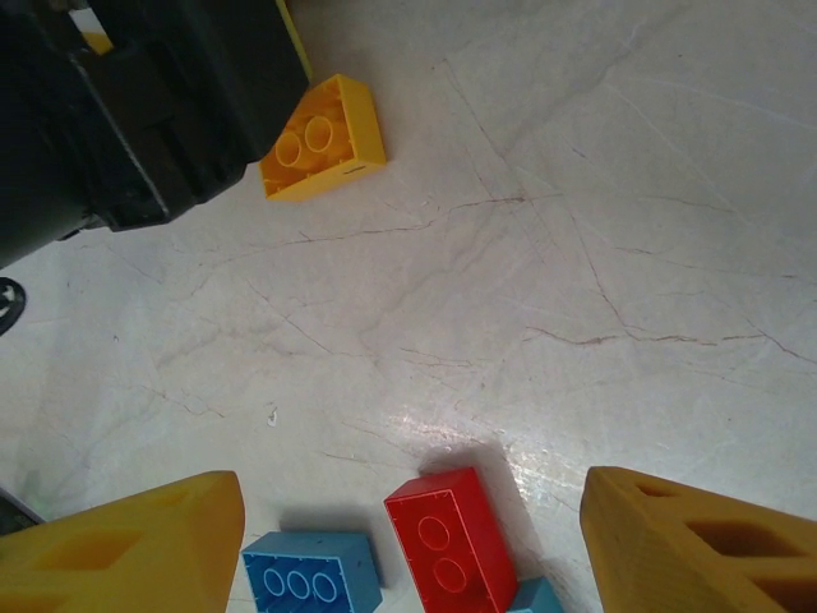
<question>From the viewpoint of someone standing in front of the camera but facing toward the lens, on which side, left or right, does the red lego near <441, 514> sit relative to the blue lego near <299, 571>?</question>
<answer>left</answer>
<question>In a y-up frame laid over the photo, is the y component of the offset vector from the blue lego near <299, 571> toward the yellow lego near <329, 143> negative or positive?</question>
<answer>positive</answer>
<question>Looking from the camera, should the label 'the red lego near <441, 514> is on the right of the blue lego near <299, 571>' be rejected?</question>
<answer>no</answer>
